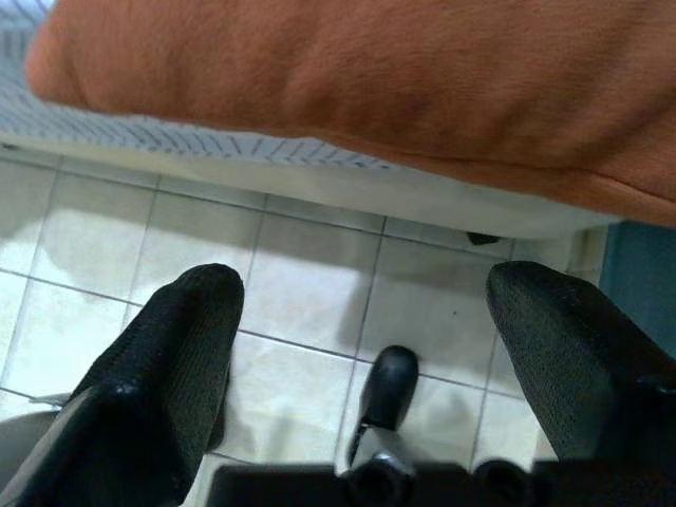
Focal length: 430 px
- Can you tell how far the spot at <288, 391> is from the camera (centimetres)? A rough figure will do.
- 66 centimetres
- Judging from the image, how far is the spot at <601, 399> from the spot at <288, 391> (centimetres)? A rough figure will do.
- 64 centimetres
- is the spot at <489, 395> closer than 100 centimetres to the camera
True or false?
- True
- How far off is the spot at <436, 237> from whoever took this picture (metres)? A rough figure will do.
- 0.64 metres
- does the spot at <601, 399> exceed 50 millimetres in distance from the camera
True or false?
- True
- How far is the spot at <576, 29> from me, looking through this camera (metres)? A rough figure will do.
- 0.12 metres
